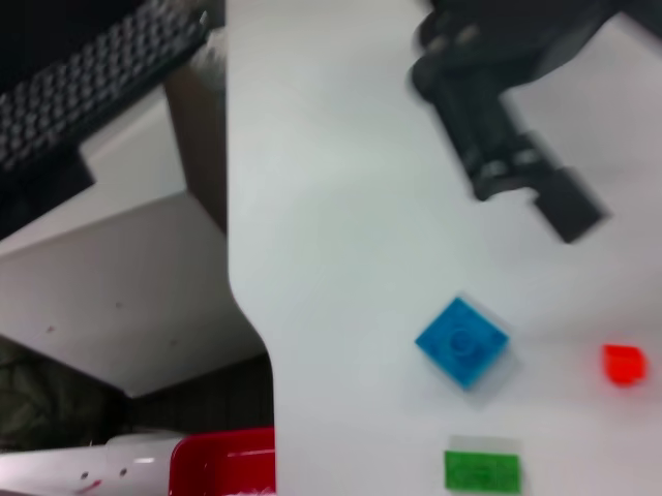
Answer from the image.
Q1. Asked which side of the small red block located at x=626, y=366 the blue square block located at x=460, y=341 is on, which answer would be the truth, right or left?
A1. left

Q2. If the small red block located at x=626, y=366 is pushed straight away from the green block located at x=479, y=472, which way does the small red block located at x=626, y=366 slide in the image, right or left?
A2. right

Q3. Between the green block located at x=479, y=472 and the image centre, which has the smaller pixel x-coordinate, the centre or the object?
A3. the centre

